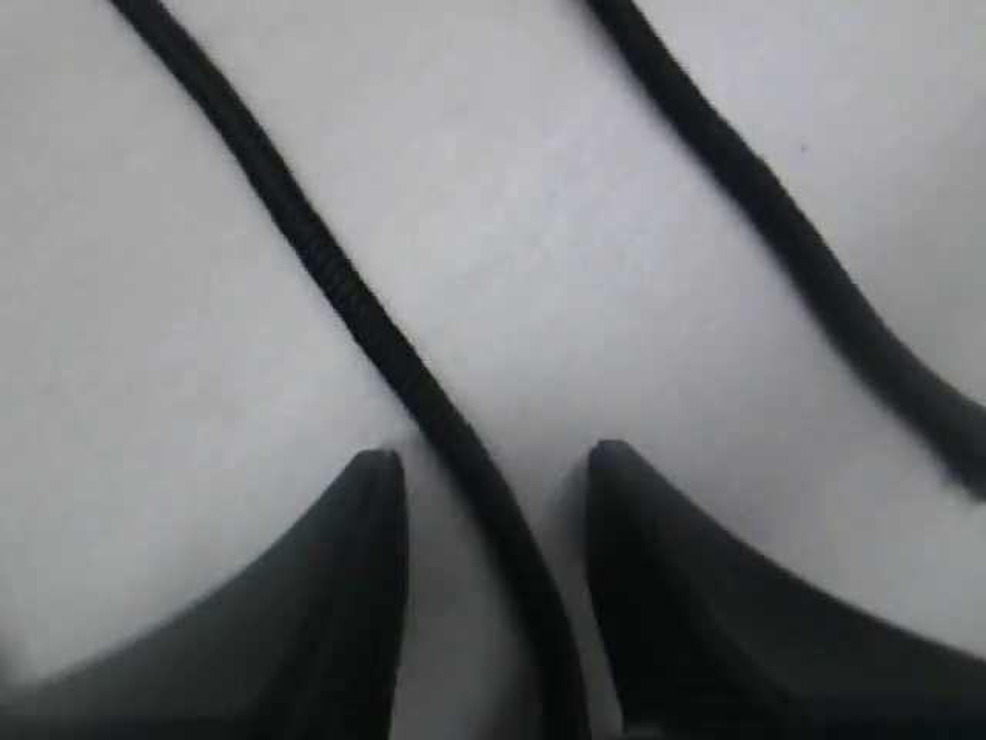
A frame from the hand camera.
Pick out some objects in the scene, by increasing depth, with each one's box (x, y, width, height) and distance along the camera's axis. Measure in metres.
black cord: [109, 0, 481, 740], 0.115 m
black cord: [587, 0, 399, 496], 0.116 m

